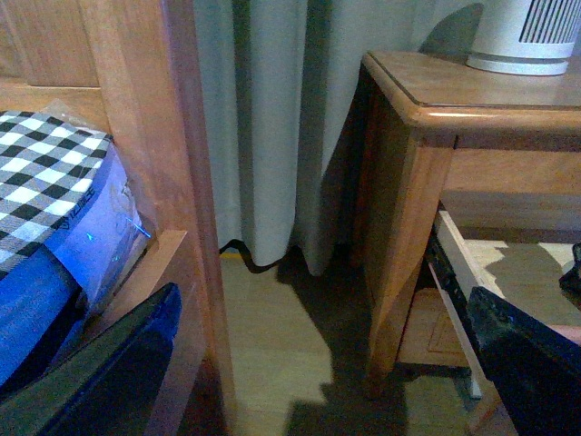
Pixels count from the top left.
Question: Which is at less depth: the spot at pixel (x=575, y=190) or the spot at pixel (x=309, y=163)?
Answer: the spot at pixel (x=575, y=190)

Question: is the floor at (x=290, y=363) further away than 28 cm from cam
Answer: yes

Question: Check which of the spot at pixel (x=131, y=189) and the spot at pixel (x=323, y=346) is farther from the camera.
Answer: the spot at pixel (x=323, y=346)

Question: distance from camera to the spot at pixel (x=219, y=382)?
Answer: 44.9 cm

